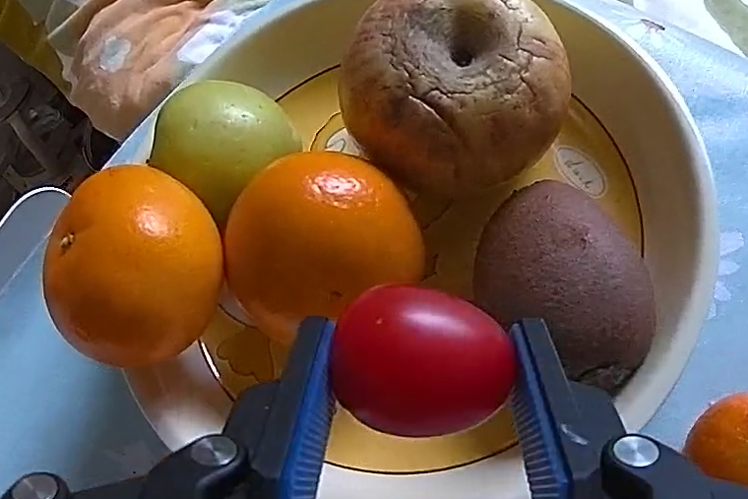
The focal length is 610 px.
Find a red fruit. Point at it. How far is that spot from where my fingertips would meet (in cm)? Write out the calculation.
Where the fingertips would meet: at (423, 353), depth ≈ 12.9 cm
Red fruit: at (422, 370), depth ≈ 10.6 cm
Forward = object depth - fingertip depth = 10.6 - 12.9 = -2.3 cm
Right of the fingertips ≈ 0.0 cm
Down from the fingertips ≈ -0.3 cm
Straight-line distance = √(forward² + right² + down²) = √((-2.3)² + 0.0² + (-0.3)²) = 2.3 cm
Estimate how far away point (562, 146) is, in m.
0.21
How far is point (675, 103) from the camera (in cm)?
18.1
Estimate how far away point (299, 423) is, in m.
0.09
